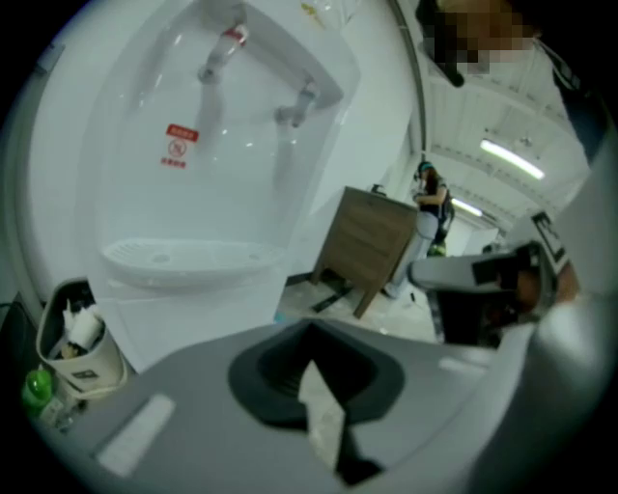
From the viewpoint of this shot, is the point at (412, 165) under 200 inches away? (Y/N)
Y
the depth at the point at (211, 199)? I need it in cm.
Roughly 15.8 centimeters.
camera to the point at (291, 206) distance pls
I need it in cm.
Somewhere near 23.6 centimeters.
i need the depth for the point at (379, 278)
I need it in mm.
Estimated at 788 millimeters.
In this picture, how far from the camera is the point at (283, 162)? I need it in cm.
The depth is 20.3 centimeters.
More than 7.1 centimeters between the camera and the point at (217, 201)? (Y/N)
Y
